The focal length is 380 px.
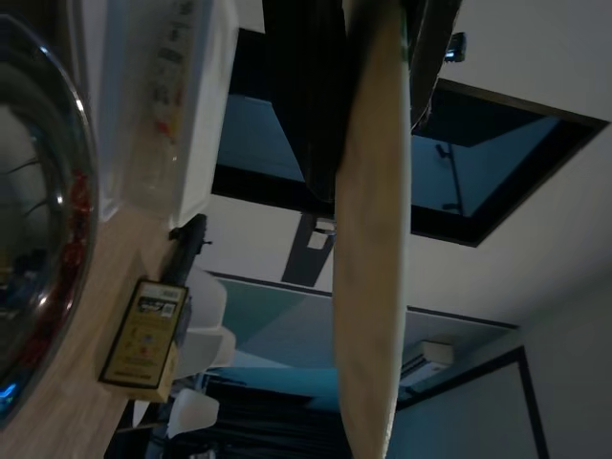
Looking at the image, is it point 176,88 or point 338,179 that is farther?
point 176,88

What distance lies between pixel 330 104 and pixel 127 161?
0.821 ft

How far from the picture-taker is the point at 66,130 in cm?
16.2

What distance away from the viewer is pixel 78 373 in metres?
0.385

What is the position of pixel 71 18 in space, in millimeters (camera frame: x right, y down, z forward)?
(-121, -113, 192)

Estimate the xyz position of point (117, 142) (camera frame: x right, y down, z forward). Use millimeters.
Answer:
(-133, -67, 262)

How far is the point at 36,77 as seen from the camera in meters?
0.139

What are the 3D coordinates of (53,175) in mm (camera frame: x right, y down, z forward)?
(-116, -28, 170)

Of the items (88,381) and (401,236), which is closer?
(401,236)

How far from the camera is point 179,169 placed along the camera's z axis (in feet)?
0.869

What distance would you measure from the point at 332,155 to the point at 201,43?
213mm

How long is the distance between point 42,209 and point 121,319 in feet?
1.144

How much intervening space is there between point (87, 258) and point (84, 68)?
4.16 inches

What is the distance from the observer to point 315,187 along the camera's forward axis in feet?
0.277

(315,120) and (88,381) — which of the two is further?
(88,381)

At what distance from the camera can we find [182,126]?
260 millimetres

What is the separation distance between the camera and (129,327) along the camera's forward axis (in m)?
0.480

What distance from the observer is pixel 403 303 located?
0.061 m

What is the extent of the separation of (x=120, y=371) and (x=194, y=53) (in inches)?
14.93

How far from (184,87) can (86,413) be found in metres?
0.383

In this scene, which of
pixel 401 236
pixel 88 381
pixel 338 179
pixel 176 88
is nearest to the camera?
pixel 401 236

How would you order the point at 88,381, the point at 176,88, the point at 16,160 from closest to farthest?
the point at 16,160, the point at 176,88, the point at 88,381

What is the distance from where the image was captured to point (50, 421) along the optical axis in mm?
341
